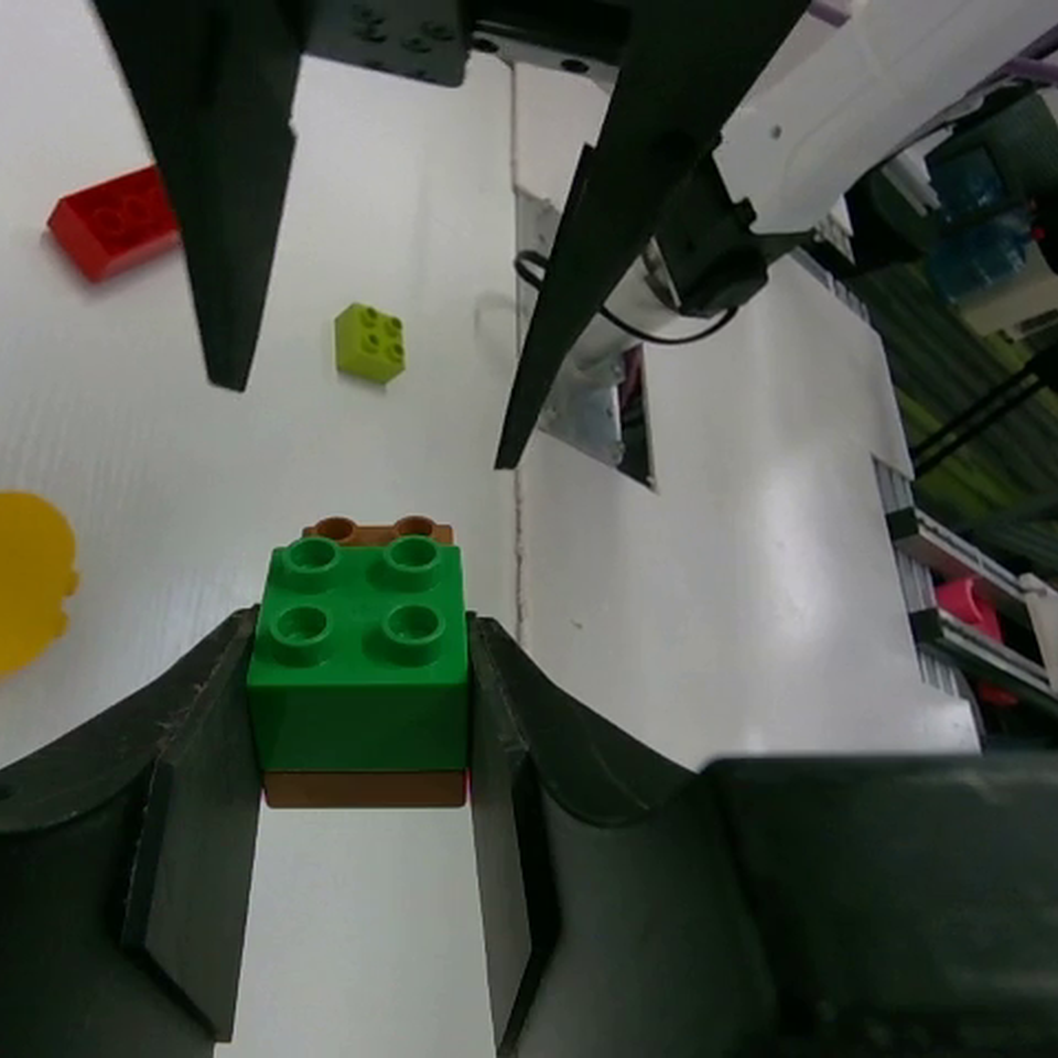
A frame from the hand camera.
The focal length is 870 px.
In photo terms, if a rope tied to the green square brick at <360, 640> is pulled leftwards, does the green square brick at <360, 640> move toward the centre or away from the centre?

away from the centre

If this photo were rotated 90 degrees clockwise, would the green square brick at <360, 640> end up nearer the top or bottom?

top

